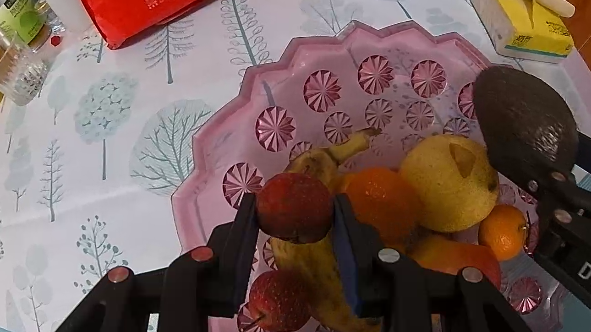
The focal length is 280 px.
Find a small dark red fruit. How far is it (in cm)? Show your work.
Position in the image: (293, 204)
Opposite edges: (256, 208), (332, 208)
Apparent size = 332 - 256 = 76 px
True size ≈ 3.0 cm
Distance = focal length · true size / apparent size = 280 · 3.0 / 76 = 11.1 cm
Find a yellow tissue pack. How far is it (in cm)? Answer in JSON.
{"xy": [522, 28], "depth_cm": 21.7}
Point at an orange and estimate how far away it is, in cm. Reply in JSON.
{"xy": [385, 201], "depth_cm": 13.3}
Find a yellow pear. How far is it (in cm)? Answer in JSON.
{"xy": [451, 172], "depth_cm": 14.5}
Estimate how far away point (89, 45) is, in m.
0.298
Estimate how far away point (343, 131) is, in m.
0.203
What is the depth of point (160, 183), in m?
0.215
